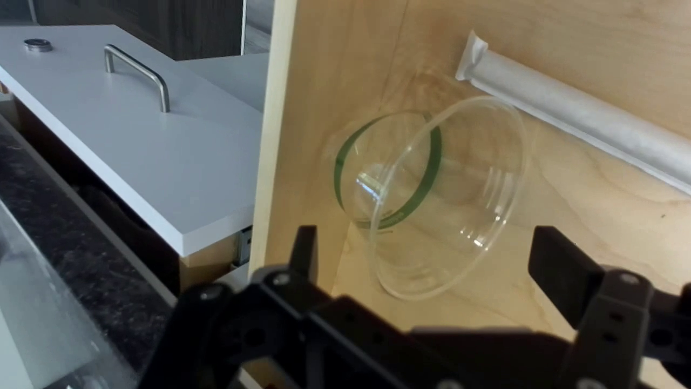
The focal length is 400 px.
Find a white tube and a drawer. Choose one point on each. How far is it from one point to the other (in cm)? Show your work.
White tube: pixel (572, 111), depth ≈ 17.7 cm
Drawer: pixel (313, 65), depth ≈ 17.2 cm
Offset in the image plane ≈ 11.7 cm
Depth offset = 17.7 − 17.2 = 0.5 cm
Distance = √(offset in the image plane² + depth offset²) = √(11.7² + 0.5²) = 11.7 cm
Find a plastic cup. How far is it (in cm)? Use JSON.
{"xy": [440, 200], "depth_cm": 24.0}
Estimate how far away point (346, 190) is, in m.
0.19
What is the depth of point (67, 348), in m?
0.32
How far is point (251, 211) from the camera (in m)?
0.27
